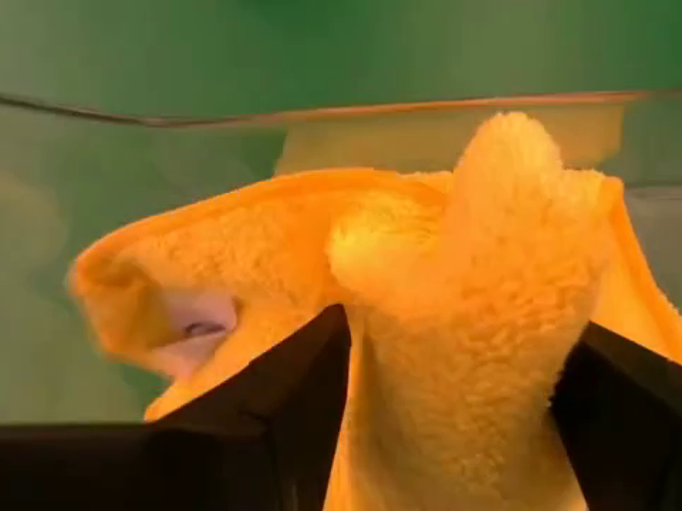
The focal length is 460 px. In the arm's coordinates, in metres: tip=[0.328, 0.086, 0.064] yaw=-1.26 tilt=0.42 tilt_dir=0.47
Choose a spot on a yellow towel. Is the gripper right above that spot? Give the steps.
Yellow towel: pixel (476, 257)
Going straight down, the gripper lands at: (441, 335)
Gap right in the picture: about 0.006 m
Gap up in the picture: about 0.017 m
Picture right, in the arm's axes = (cos(yaw), sin(yaw)) = (cos(-1.26), sin(-1.26)) = (0.306, -0.952)
Picture up, in the arm's axes = (-sin(yaw), cos(yaw)) = (0.952, 0.306)
Move = gap right * picture right + gap up * picture up = 0.006 * (0.306, -0.952) + 0.017 * (0.952, 0.306) = (0.018, -0.001) m
New position = tip + move = (0.328, 0.086) + (0.018, -0.001) = (0.346, 0.085) m
Length of the move = sqrt(0.018^2 + (-0.001)^2) = 0.018 m
Lined up (within 0.02 m)? 0.018 < 0.02, so yes
